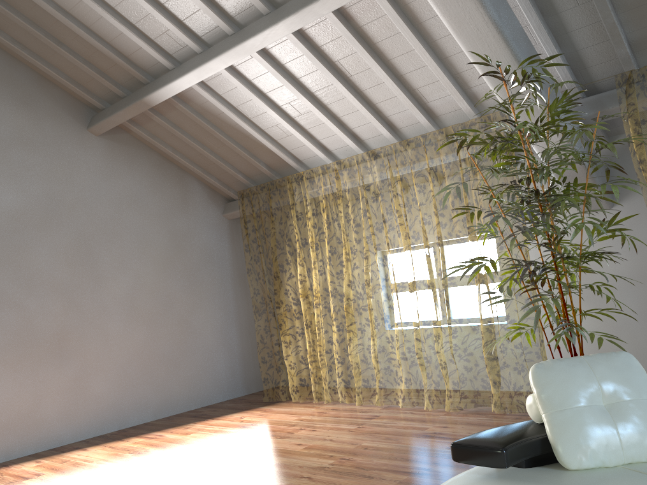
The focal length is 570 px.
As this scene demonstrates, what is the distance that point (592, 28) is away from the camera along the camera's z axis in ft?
13.5

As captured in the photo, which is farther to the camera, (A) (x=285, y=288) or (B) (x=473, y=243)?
(B) (x=473, y=243)

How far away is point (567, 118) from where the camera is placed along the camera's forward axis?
138 inches

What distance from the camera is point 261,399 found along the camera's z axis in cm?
688

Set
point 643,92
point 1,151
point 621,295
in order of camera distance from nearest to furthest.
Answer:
point 621,295 → point 1,151 → point 643,92

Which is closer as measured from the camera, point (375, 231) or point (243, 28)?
point (243, 28)

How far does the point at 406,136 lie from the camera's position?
564 cm

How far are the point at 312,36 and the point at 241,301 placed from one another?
389cm

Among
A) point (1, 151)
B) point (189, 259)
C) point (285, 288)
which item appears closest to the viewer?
point (1, 151)

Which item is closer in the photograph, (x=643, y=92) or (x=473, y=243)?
(x=643, y=92)

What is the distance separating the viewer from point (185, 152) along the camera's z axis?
6727 mm

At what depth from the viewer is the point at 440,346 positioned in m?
17.4

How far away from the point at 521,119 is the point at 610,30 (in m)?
0.84

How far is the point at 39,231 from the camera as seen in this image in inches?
222

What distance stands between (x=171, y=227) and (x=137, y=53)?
2206mm

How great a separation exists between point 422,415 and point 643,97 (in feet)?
25.8

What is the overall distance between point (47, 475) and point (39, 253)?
216 cm

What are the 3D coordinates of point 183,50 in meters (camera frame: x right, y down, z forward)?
(-1.27, -1.75, 5.13)

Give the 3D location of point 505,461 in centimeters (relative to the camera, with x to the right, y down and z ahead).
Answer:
(70, 84, 218)

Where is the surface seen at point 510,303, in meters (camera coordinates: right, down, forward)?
(3.96, 1.29, 12.00)

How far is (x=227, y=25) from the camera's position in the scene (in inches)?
184

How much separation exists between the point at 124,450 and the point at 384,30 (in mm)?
4220

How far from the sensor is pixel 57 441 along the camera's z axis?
215 inches
